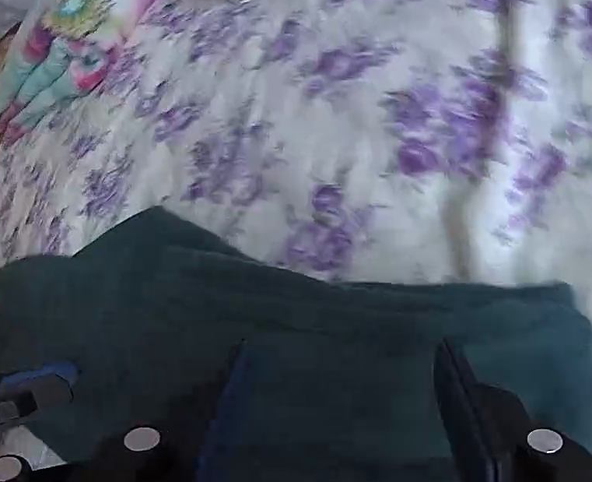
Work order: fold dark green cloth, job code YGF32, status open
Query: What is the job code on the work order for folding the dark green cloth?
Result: The job code is YGF32.
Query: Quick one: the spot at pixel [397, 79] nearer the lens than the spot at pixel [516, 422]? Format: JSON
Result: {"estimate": false}
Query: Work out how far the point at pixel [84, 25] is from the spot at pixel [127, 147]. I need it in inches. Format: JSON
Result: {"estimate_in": 8.4}
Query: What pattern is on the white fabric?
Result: Purple flowers
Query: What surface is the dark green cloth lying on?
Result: It is lying on a white fabric covering with a purple floral print.
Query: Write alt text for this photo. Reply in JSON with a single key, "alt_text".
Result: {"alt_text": "Dark green cloth lying on white fabric with purple flowers, with a colourful fuzzy item in the top left corner and dark gripper parts along the bottom edge."}
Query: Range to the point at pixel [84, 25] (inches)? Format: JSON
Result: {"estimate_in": 18.4}
